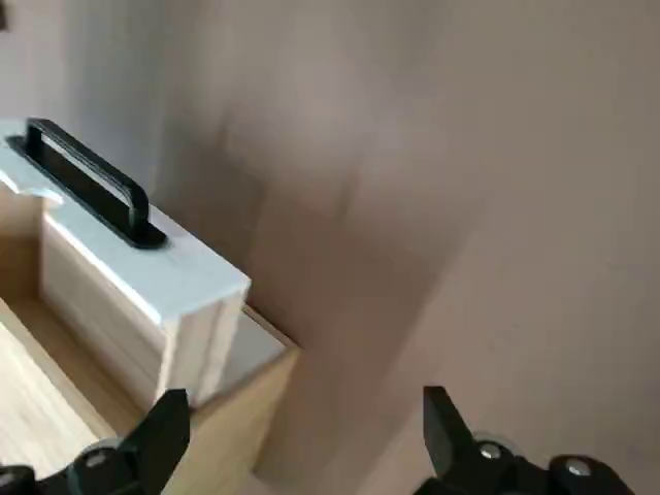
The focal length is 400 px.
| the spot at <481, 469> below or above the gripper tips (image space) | below |
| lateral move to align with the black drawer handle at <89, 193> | left by 7.3 inches |
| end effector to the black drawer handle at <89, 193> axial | 6.8 inches |
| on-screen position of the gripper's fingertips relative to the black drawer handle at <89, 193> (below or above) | below |
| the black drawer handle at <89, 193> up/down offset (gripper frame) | up by 3.2 inches |
